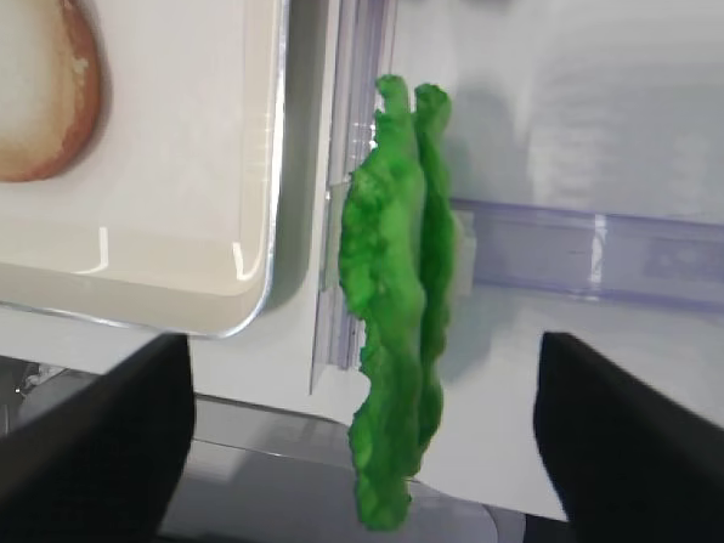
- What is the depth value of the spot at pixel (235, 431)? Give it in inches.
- Approximately 21.7 in.
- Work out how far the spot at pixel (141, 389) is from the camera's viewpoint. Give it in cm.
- Estimated at 9.7 cm.
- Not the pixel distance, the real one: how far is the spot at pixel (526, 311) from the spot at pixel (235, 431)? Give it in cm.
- Approximately 38.5 cm.
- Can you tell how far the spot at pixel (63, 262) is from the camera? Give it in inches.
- 10.7 in or so.
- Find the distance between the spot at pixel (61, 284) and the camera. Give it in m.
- 0.265 m.
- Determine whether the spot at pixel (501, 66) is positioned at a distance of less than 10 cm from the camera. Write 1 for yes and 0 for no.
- 0
